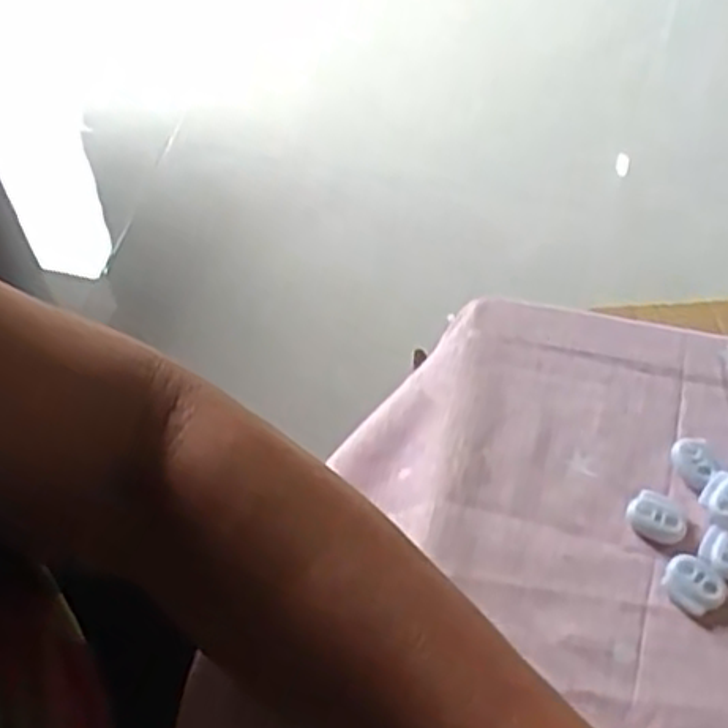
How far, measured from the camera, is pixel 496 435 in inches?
15.57

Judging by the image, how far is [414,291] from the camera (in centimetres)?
193.0

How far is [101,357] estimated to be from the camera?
29.9 centimetres

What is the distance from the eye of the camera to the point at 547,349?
423 millimetres

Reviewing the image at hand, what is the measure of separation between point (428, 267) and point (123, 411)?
5.316 feet

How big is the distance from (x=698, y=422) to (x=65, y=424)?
0.253 metres

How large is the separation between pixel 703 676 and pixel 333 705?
13.2cm

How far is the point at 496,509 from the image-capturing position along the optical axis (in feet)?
1.232

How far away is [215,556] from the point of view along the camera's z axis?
0.959ft

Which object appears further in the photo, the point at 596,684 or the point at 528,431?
the point at 528,431

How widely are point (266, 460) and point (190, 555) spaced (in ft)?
0.118

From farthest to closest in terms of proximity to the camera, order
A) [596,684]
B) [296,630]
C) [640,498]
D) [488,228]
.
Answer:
[488,228] → [640,498] → [596,684] → [296,630]

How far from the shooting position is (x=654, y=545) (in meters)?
0.366

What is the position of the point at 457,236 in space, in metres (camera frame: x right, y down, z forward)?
(0.165, -0.226, 1.765)

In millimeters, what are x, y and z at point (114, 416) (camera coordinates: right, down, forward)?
(-72, 15, 293)

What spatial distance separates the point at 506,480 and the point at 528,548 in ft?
0.095

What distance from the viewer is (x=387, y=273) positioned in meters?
2.018

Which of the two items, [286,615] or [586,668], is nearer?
[286,615]

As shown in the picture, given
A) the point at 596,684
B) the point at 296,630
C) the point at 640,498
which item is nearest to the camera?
the point at 296,630

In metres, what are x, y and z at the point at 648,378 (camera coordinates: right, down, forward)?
(0.119, 0.006, 0.415)

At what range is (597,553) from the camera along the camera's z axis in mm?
365

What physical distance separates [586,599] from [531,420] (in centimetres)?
7.9

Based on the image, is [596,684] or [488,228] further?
[488,228]
